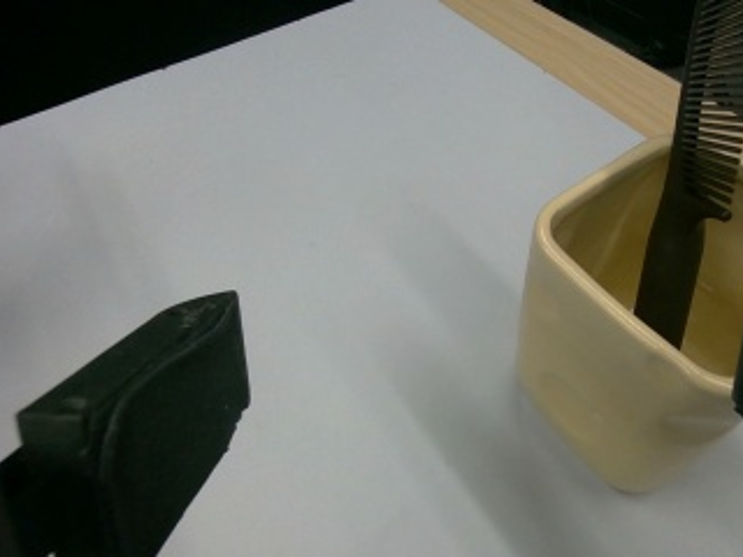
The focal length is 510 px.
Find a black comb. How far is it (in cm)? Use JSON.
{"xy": [704, 149], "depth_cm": 15.7}
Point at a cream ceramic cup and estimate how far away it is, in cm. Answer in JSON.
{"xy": [653, 358], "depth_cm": 13.1}
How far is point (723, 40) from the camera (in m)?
0.145
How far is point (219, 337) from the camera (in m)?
0.075
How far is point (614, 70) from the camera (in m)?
0.414
